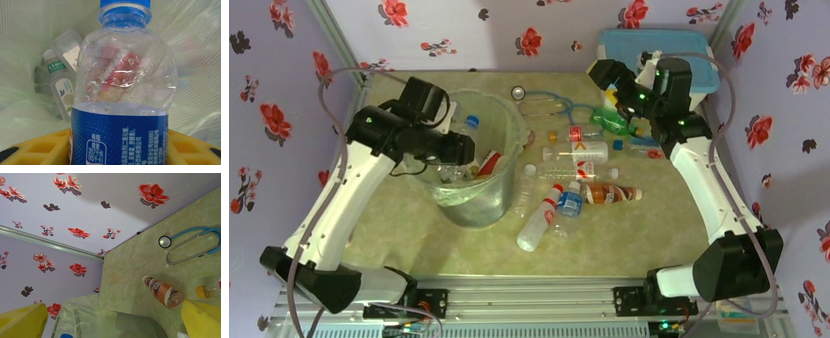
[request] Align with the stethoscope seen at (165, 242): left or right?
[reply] Right, as far as I can tell.
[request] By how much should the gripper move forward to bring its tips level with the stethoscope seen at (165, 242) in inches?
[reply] I'd say 15.0 in.
